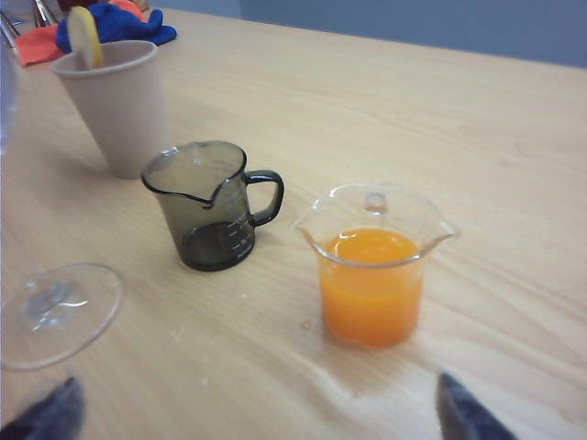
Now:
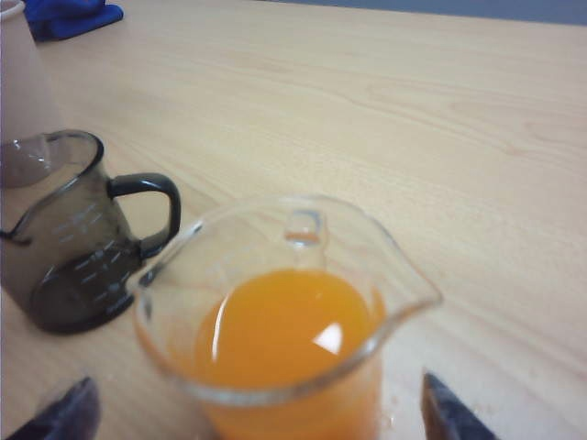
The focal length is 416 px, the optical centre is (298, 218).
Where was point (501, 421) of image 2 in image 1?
[488, 318]
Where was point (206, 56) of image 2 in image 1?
[259, 78]
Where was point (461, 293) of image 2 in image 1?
[466, 252]
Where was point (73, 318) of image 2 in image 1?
[218, 260]
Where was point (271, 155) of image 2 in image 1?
[326, 160]
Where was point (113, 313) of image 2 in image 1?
[239, 259]
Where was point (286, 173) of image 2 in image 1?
[340, 174]
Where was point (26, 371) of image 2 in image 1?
[189, 292]
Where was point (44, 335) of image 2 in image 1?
[194, 272]
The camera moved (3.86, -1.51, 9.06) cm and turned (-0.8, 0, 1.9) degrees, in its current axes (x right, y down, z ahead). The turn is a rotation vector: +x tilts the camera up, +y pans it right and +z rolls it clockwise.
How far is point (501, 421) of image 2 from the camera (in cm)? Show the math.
Same point in image 1: (488, 318)
Lens distortion: small
Without the rotation = (488, 318) rotated by (0.8, 0, -1.9) degrees = (491, 306)
Disparity in y = 306 − 421 = -115 px
Pixels from centre = 306 − 218 = 88 px
Depth = (focal length × move down − pixels from centre × move ahead) / disparity = (416 × (-1.51) − 88 × 9.06) / (-115) = (-628.16 − 797.28) / (-115) = -1425.44 / (-115) = 12.4 cm
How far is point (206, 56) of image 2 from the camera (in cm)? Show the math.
Same point in image 1: (259, 78)
Lens distortion: small
Without the rotation = (259, 78) rotated by (0.8, 0, -1.9) degrees = (254, 73)
Disparity in x = 254 − 206 = 48 px
Pixels from centre = 254 − 298 = -44 px
Depth = (focal length × move right − pixels from centre × move ahead) / disparity = (416 × 3.86 − (-44) × 9.06) / 48 = (1605.76 − (-398.64)) / 48 = 2004.4 / 48 = 41.8 cm
